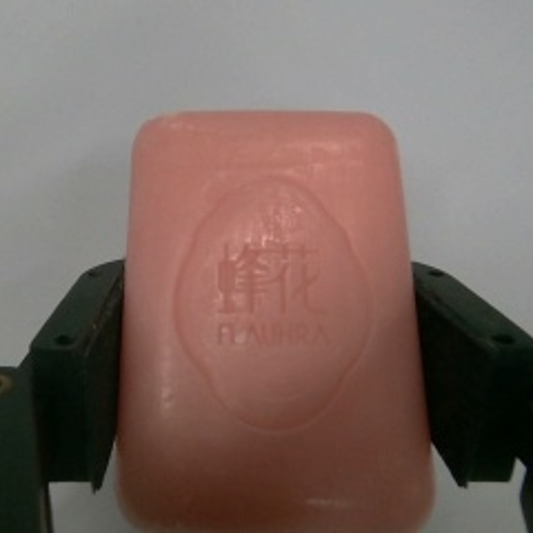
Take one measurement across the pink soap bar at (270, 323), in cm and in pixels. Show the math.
True size ≈ 4.9 cm
Edge pixels: (125, 323), (414, 323)
Size in pixels = 414 - 125 = 289 px
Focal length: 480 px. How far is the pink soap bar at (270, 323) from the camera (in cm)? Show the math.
Distance = focal length * true size / size in pixels = 480 * 4.9 / 289 = 8.1 cm
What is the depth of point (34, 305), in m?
0.126
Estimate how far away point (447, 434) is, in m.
0.078
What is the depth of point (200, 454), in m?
0.075
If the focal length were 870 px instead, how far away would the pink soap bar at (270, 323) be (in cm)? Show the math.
Distance = focal length * true size / size in pixels = 870 * 4.9 / 289 = 14.8 cm
